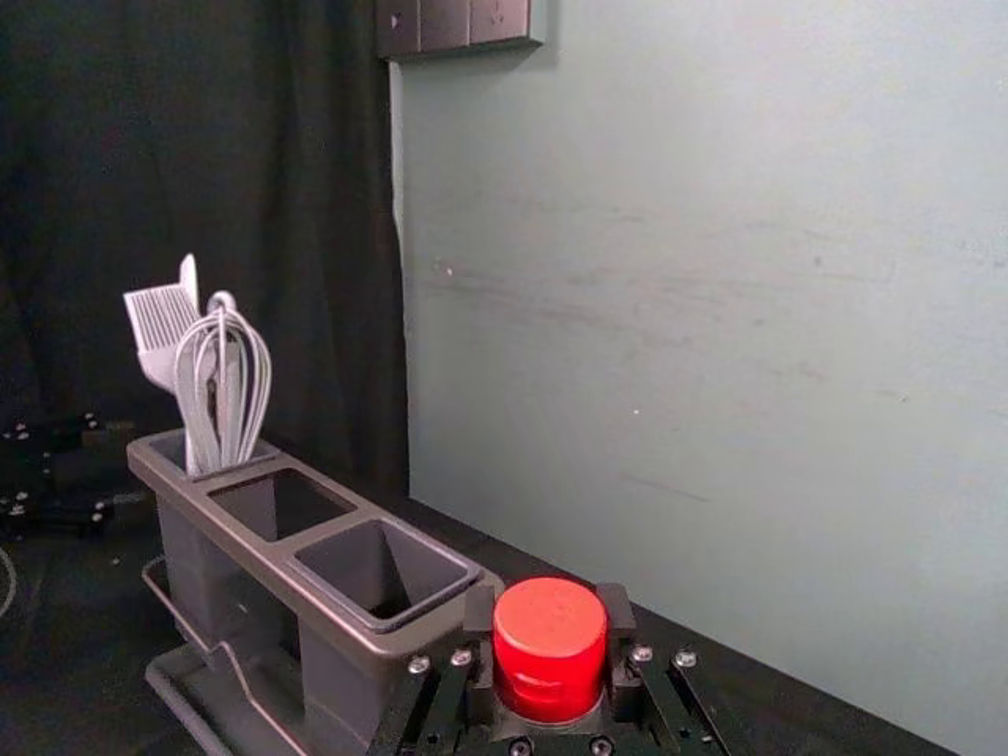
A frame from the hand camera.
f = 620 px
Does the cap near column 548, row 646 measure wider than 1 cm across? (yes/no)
Yes
